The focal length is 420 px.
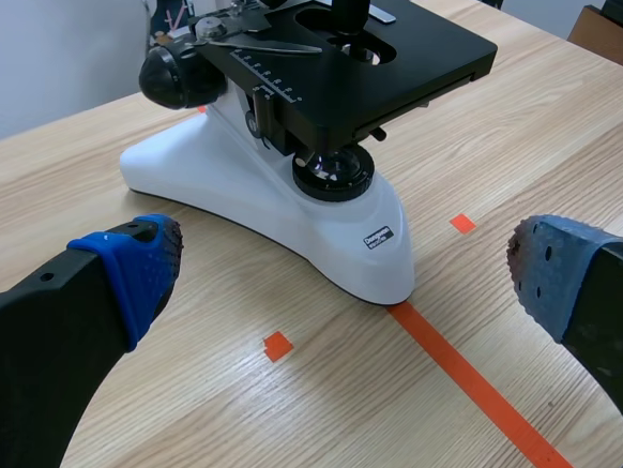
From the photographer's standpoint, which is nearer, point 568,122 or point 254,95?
point 254,95

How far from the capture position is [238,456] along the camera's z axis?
278mm

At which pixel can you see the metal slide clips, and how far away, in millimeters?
(254, 40), 261 millimeters

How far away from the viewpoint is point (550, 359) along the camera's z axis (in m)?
0.324

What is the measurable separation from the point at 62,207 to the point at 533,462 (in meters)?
0.457

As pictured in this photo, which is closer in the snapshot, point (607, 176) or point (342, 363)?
point (342, 363)

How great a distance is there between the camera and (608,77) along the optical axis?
1.939 ft

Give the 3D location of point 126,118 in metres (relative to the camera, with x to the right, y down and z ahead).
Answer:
(-0.224, -0.140, 0.510)

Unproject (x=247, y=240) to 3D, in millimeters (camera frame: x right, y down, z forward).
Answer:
(-59, 6, 393)

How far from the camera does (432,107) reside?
533 millimetres

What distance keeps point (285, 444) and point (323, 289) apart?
0.415 feet

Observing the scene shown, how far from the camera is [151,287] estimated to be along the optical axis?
0.102 m

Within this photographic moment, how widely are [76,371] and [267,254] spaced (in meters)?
0.303

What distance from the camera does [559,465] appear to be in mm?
278

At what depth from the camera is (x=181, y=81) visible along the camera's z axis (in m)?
0.293

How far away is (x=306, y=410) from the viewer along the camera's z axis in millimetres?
297

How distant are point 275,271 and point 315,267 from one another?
35 millimetres

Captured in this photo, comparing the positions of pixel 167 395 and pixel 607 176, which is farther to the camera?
pixel 607 176
